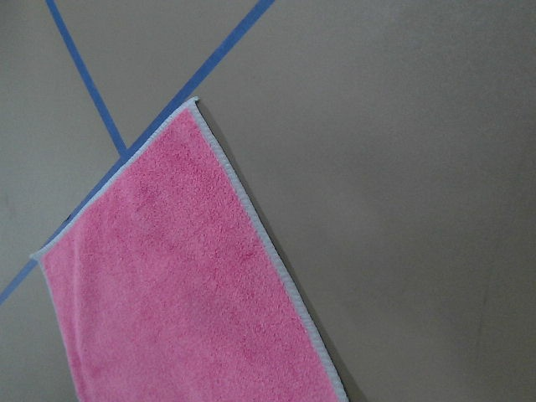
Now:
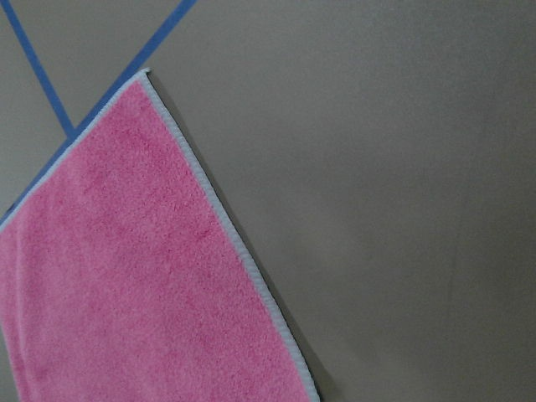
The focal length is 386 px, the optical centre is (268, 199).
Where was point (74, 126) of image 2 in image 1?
[127, 147]
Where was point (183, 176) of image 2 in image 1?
[230, 201]
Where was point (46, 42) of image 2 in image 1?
[101, 66]
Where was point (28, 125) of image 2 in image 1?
[85, 143]
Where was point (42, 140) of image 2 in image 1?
[97, 158]
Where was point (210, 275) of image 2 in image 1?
[253, 295]
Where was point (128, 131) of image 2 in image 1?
[178, 155]
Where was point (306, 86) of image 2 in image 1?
[348, 124]
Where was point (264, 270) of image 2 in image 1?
[304, 293]
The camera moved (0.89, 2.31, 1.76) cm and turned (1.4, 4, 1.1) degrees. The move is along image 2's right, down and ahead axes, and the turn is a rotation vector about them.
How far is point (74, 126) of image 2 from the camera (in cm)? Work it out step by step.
Same point in image 1: (127, 147)
Lens distortion: small
With the camera's turn undone = (127, 147) rotated by (-1.4, -4, -1.1) degrees = (95, 158)
Disparity in y = 158 - 126 = 32 px
Pixels from centre = 158 - 199 = -41 px
Depth = (focal length * move down - pixels from centre * move ahead) / disparity = (386 * 2.31 - (-41) * 1.76) / 32 = (891.66 - (-72.16)) / 32 = 963.82 / 32 = 30.1 cm
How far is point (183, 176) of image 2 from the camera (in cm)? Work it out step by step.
Same point in image 1: (230, 201)
Lens distortion: small
With the camera's turn undone = (230, 201) rotated by (-1.4, -4, -1.1) degrees = (203, 211)
Disparity in y = 211 - 176 = 35 px
Pixels from centre = 211 - 199 = 12 px
Depth = (focal length * move down - pixels from centre * move ahead) / disparity = (386 * 2.31 - 12 * 1.76) / 35 = (891.66 - 21.12) / 35 = 870.54 / 35 = 24.9 cm
